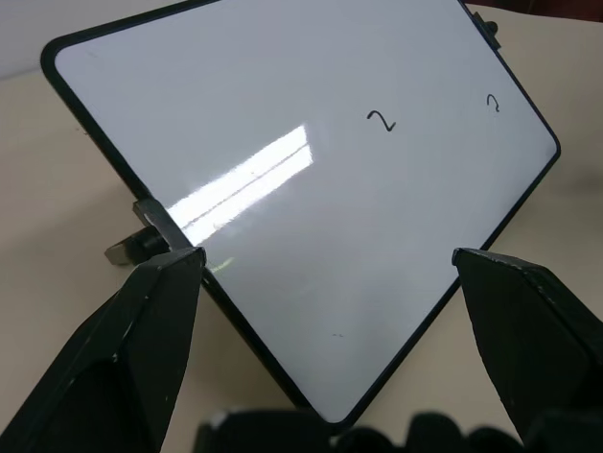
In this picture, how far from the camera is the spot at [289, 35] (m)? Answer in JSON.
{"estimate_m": 0.187}
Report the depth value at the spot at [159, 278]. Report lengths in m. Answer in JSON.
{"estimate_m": 0.074}
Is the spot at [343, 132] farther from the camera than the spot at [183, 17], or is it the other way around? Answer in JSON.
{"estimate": "spot at [343, 132]"}
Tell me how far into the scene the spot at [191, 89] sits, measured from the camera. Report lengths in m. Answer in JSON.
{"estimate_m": 0.157}
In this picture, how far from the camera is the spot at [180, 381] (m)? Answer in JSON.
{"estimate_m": 0.082}
